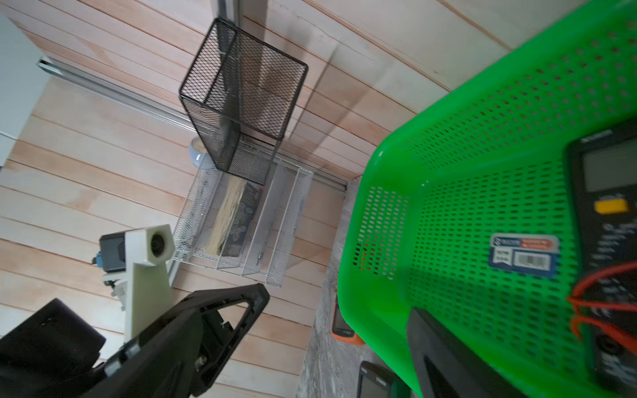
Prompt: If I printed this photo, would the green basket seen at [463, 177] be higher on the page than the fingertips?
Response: yes

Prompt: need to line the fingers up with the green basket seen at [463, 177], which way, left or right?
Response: right

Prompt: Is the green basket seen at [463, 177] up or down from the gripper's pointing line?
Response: down

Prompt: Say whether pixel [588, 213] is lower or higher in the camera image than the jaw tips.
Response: higher

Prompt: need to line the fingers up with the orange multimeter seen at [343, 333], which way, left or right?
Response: right

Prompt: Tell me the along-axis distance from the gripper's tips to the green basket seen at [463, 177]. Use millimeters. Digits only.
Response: 231

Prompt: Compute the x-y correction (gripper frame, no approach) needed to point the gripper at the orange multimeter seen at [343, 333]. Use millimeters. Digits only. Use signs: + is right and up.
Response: [67, -297]

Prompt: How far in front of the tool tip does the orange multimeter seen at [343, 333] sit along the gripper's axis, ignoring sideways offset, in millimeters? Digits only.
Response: 193

